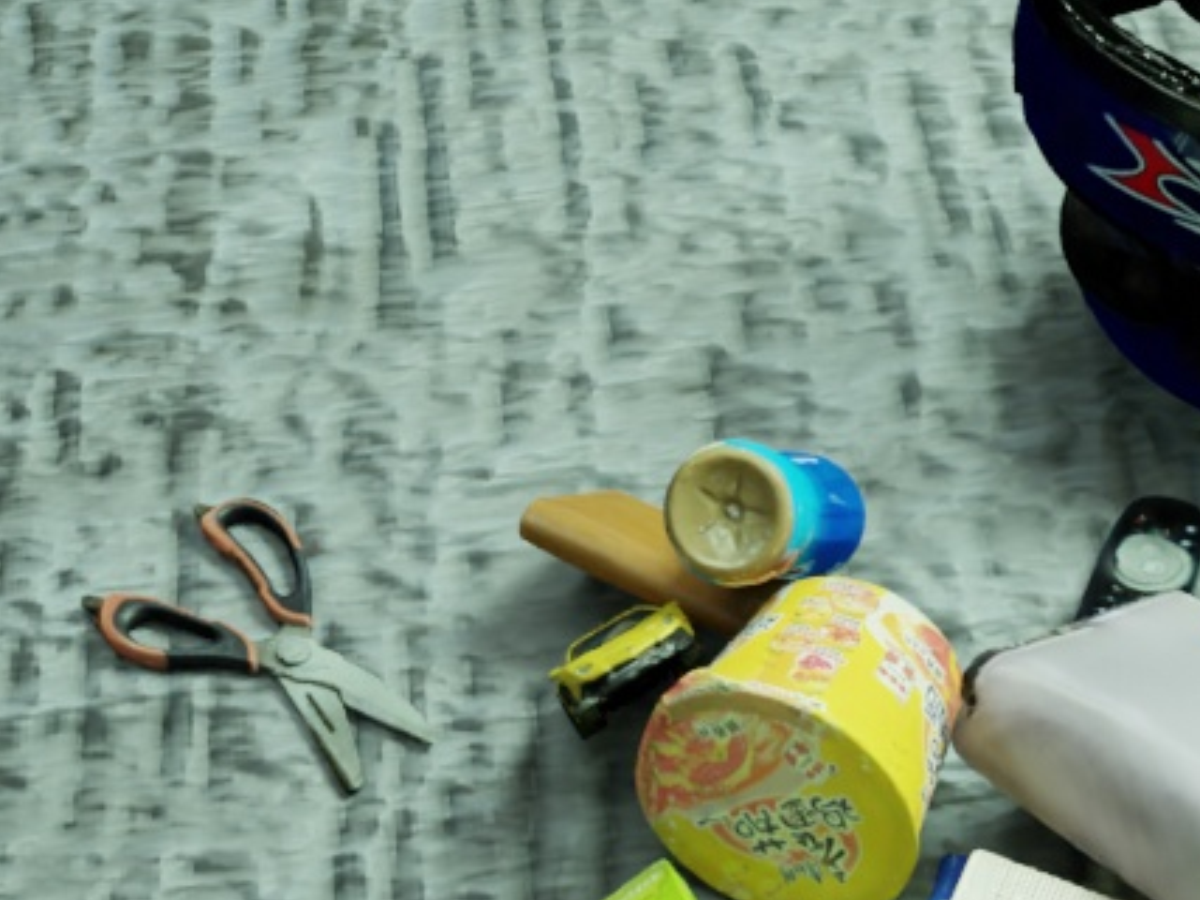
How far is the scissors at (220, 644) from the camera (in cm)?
132.0
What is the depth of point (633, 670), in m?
1.199
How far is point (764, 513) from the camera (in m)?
1.213
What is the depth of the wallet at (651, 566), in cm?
129.5
